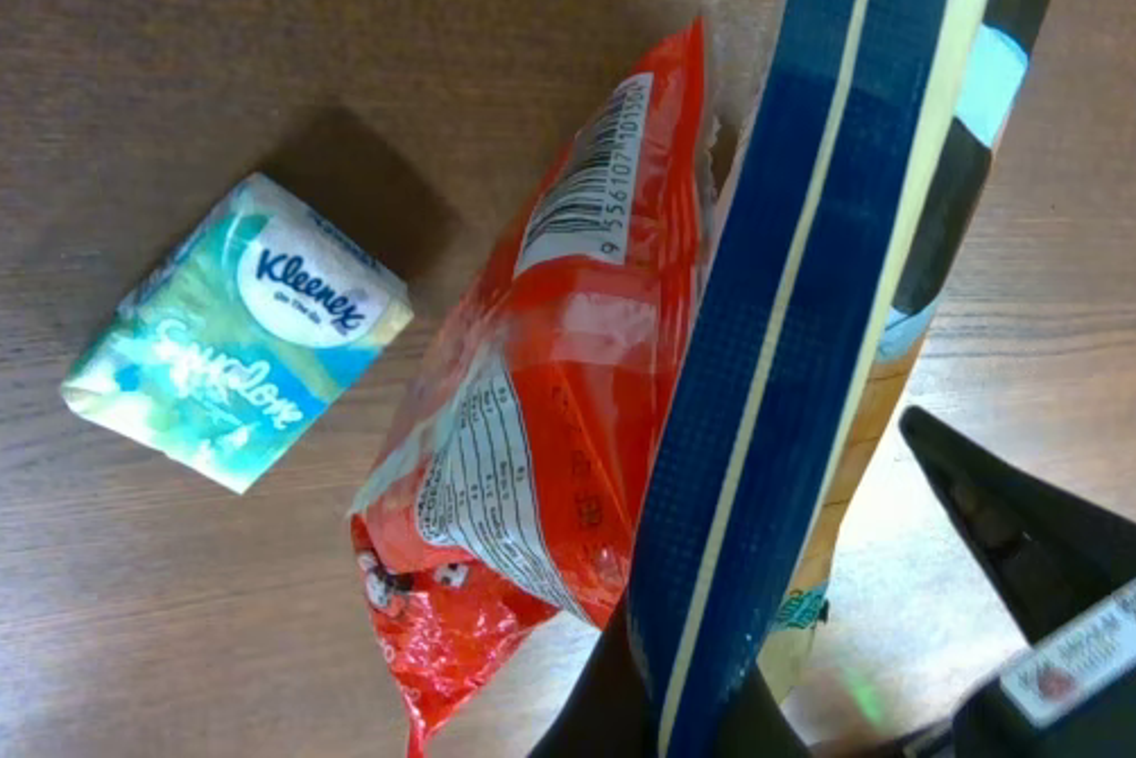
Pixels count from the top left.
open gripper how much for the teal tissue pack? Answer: 7.5 cm.
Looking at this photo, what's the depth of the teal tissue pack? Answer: 19.1 cm.
